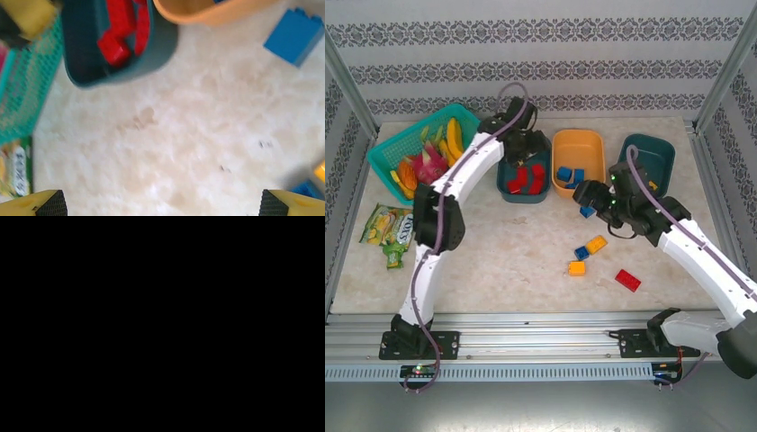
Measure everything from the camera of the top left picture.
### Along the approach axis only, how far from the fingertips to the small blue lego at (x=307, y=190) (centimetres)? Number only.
10.1

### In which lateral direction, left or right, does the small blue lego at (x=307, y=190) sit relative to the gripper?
right

